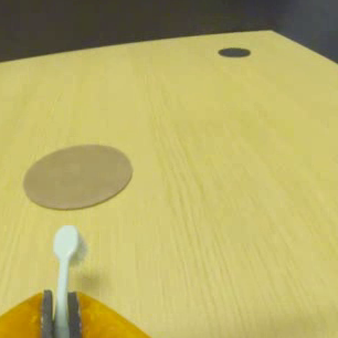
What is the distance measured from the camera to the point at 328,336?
0.155 metres

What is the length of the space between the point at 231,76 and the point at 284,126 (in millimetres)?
158

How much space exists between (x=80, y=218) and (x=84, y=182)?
45 mm

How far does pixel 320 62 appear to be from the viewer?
51.4cm

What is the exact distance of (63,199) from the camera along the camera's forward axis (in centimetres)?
25.9

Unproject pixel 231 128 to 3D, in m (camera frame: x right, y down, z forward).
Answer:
(0.063, -0.043, 0.349)

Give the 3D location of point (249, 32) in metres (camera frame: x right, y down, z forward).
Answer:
(0.177, -0.298, 0.656)

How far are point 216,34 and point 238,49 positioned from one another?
100 millimetres

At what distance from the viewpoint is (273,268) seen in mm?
201

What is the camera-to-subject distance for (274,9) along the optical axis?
2.030 ft

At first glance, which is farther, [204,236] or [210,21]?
[210,21]

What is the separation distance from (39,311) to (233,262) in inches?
4.79

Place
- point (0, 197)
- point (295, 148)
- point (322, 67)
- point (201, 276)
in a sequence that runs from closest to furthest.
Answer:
point (201, 276)
point (0, 197)
point (295, 148)
point (322, 67)

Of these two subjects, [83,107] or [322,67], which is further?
[322,67]

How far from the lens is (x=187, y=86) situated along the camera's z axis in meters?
0.445

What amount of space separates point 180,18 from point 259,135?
410mm

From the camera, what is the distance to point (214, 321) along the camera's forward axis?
17.1 centimetres

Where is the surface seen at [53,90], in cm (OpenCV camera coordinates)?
(-15.9, -12.6, 46.8)

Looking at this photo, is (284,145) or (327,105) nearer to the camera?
(284,145)

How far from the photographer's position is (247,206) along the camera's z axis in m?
0.250

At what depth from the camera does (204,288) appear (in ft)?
0.625

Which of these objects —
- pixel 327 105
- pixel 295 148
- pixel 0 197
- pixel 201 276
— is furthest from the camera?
pixel 327 105
